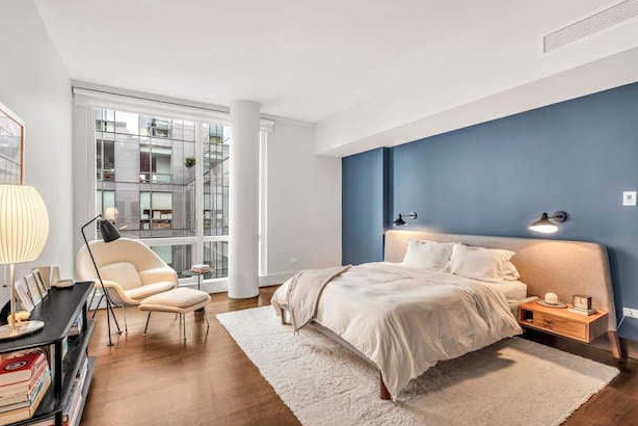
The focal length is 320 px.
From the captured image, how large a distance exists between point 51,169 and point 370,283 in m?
3.16

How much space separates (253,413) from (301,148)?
442 cm

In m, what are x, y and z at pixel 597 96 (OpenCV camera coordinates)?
(2.58, -1.08, 2.94)

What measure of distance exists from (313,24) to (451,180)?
2648 mm

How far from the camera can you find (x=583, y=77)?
260 cm

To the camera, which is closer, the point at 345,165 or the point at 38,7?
the point at 38,7

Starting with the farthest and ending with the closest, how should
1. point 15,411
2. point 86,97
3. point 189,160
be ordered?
1. point 189,160
2. point 86,97
3. point 15,411

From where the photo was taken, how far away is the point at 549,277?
3114 millimetres

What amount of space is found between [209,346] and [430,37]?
11.8 feet

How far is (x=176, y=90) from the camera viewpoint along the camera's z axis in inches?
170

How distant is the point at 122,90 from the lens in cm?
424

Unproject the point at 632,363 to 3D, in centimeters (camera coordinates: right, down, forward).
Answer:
(260, 125, 261)

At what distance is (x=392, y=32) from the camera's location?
2.94m

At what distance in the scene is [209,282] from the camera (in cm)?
495

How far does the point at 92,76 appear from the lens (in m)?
3.88

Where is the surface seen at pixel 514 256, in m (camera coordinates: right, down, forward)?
(2.11, 0.46, 3.40)

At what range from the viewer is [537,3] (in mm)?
2451

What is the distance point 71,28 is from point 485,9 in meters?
3.62

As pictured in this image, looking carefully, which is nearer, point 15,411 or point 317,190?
point 15,411

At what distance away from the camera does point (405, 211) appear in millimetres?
4939

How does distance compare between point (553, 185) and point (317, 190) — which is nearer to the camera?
point (553, 185)

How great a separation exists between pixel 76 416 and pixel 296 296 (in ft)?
5.87

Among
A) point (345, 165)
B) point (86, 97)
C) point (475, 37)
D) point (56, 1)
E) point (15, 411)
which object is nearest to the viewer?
point (15, 411)
